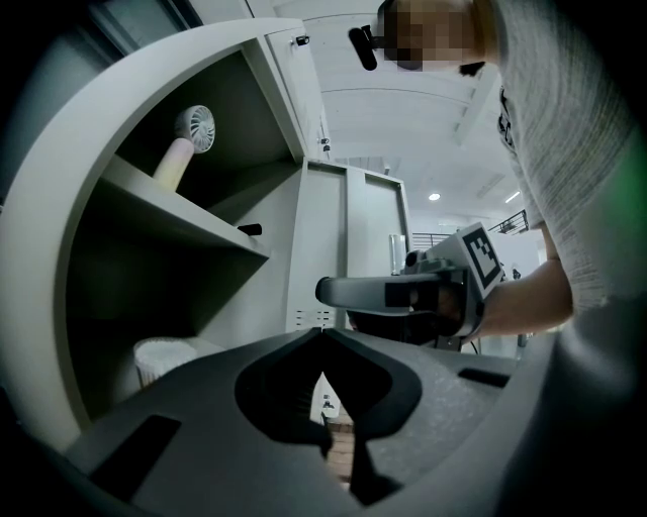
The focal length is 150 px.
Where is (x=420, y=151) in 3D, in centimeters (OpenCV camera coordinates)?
(130.9, -142.9, 162.1)

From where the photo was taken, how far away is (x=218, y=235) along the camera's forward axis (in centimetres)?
16.2

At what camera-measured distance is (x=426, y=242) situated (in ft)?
13.066

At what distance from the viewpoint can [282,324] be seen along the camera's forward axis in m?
0.255

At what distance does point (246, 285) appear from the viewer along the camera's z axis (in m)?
0.283

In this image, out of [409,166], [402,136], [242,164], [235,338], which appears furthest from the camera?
[409,166]

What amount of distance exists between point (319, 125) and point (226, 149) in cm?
33.8

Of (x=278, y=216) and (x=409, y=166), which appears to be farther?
(x=409, y=166)

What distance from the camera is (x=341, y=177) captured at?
13.02 inches

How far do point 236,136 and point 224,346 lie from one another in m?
0.454

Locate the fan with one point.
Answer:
[191,131]

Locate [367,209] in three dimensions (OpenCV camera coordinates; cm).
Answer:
(9.9, -10.7, 32.7)

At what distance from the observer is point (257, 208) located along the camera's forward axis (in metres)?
0.322

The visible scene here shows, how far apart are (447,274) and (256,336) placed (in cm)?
30.9

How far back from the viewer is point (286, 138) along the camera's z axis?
0.251 m

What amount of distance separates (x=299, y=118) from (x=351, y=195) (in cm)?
19.9

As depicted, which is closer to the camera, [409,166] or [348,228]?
[348,228]

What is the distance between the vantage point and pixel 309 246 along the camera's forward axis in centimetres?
28.7
